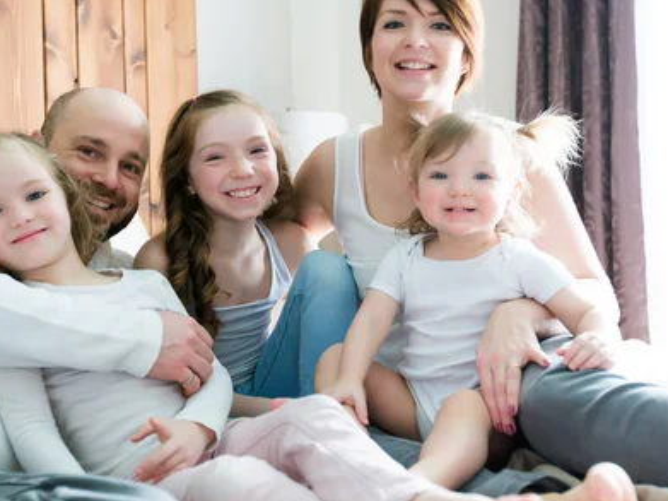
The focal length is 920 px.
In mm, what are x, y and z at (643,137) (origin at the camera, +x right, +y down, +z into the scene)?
(1104, -404, 3352)

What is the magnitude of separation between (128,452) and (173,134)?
2.50ft

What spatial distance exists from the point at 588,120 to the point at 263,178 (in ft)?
6.59

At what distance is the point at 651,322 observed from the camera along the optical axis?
332cm

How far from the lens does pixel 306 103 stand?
4202 mm

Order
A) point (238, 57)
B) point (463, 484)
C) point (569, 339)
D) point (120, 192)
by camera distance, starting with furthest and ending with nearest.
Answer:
point (238, 57) → point (120, 192) → point (569, 339) → point (463, 484)

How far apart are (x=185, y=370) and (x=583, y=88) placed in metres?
2.54

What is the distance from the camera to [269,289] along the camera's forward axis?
1817mm

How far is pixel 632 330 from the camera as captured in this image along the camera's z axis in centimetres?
329

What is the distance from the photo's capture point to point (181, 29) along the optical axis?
346 centimetres

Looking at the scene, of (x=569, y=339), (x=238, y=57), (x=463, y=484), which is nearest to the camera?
(x=463, y=484)

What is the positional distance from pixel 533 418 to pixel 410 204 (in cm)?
67

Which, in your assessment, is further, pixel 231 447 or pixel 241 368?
pixel 241 368

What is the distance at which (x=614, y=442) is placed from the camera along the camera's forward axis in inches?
42.9

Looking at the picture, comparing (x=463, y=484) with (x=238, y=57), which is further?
(x=238, y=57)

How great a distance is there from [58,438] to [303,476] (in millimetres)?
381

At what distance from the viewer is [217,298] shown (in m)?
1.76

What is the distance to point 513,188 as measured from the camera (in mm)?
1612

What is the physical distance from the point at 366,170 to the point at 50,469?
3.13 feet

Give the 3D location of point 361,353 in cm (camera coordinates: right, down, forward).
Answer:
(4, 16, 144)

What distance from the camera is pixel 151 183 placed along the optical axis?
321 centimetres

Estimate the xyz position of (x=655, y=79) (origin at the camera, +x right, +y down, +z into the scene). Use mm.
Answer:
(1144, -610, 3343)
